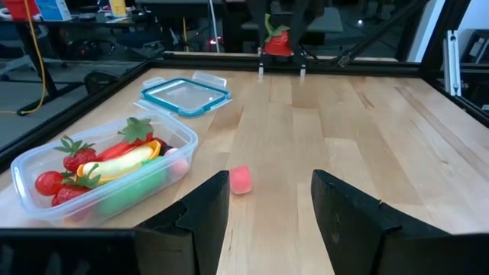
1. To widen the gap between the strawberry located at column 138, row 131 and the small red fruit located at column 48, row 183, which way in the picture should the strawberry located at column 138, row 131 be slid, left or right?
right
2. Would a person facing the camera see the tupperware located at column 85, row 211 to the right of the pink ball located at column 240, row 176?
yes
3. In a frame centered on the small red fruit located at column 48, row 183 with image x pointing right, is the x coordinate of the pink ball positive or negative?
positive
4. If the photo were flipped upside down, which of the pink ball or the strawberry located at column 138, row 131 would end up nearer the bottom edge?
the strawberry
5. If a curtain were drawn across the photo starting from the left edge, would the tupperware be hidden before the centre is?
yes
